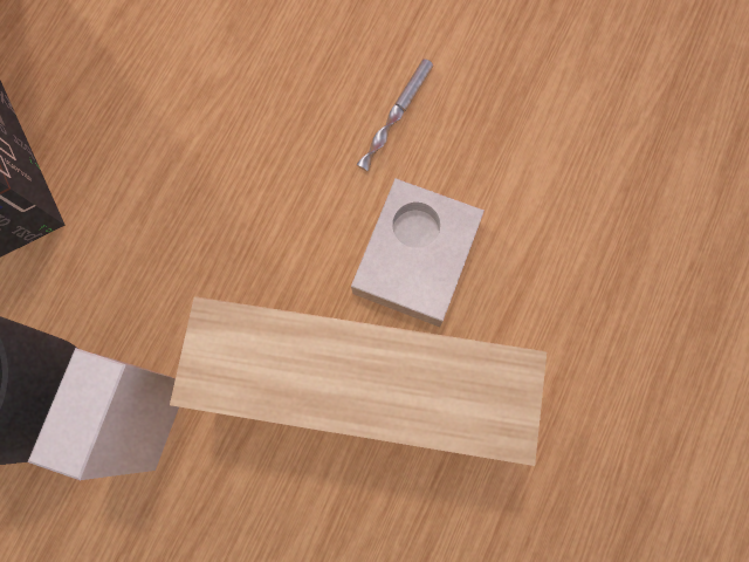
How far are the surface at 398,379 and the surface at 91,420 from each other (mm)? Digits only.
118
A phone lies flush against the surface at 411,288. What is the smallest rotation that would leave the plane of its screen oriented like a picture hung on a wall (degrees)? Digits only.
90
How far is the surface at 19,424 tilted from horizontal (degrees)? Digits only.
89
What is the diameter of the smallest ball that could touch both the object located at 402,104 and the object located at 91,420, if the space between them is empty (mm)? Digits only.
143
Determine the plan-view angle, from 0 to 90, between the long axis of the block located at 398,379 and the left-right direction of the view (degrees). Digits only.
9
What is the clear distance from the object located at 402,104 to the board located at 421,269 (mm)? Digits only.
17
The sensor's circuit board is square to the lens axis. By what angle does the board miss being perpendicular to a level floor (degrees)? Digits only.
77
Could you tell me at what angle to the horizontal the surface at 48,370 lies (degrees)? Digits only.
89
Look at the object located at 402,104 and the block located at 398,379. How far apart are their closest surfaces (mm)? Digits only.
93
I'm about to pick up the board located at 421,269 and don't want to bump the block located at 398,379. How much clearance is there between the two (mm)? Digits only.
16
